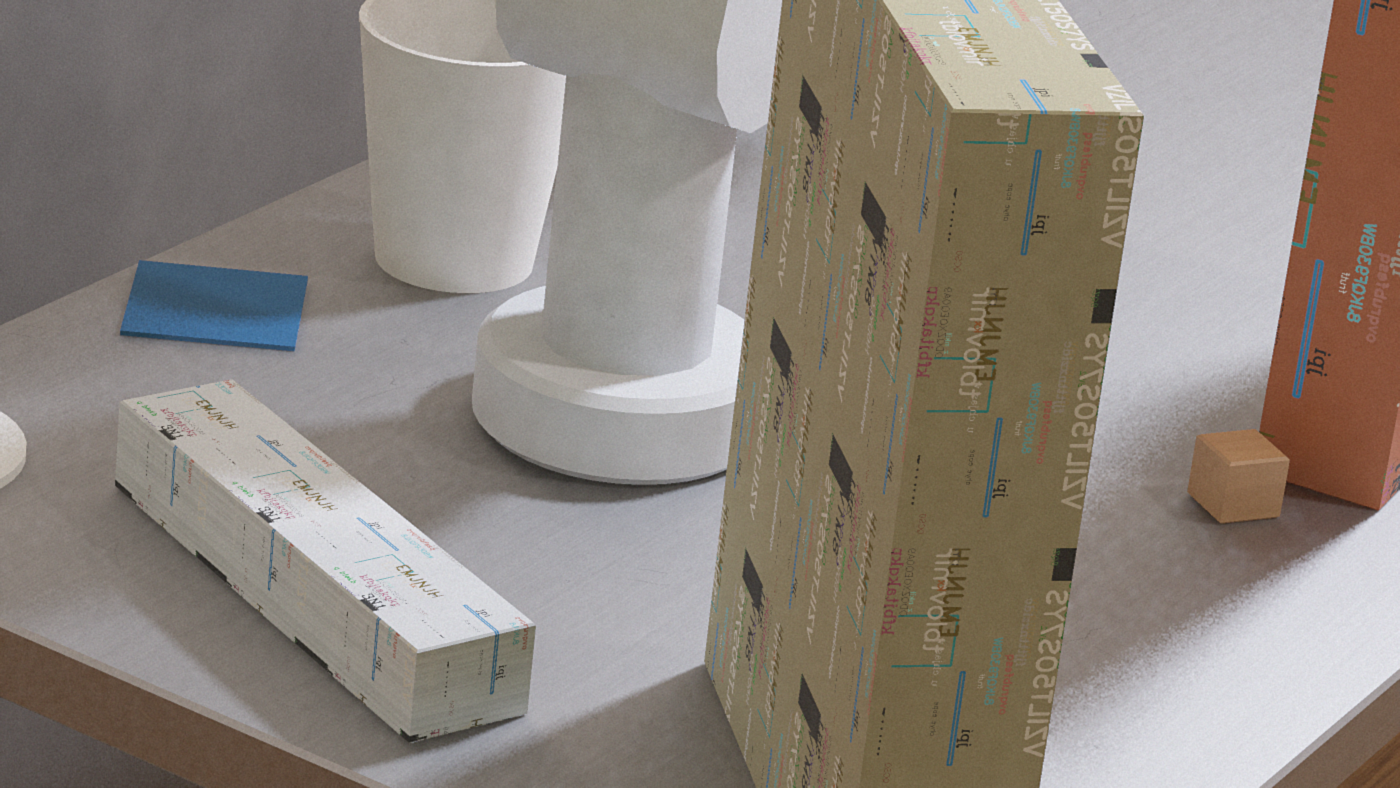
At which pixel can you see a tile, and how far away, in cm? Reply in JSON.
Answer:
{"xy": [215, 305], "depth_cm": 178.2}

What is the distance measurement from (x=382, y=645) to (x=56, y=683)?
119 millimetres

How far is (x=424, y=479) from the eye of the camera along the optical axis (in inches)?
65.74

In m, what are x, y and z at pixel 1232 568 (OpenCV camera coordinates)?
(0.194, 0.063, 1.672)

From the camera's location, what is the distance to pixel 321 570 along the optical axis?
5.002 ft

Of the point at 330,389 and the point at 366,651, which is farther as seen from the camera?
the point at 330,389

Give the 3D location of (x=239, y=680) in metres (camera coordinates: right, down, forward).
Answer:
(-0.152, 0.095, 1.523)

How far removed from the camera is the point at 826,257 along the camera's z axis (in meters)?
1.407

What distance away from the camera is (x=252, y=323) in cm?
177.0

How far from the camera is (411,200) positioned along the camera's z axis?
71.00 inches

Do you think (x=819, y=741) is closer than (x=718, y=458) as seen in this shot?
Yes

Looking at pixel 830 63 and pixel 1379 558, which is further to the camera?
pixel 1379 558

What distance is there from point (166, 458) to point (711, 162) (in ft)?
0.739

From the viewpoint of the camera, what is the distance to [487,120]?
70.04 inches

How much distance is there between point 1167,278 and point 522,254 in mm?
277

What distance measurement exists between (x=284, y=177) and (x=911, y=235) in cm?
120.2

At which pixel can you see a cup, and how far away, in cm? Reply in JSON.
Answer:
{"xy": [455, 145], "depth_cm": 178.4}

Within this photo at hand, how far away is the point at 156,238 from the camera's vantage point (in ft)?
7.859

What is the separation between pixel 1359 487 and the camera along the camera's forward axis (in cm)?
172.8
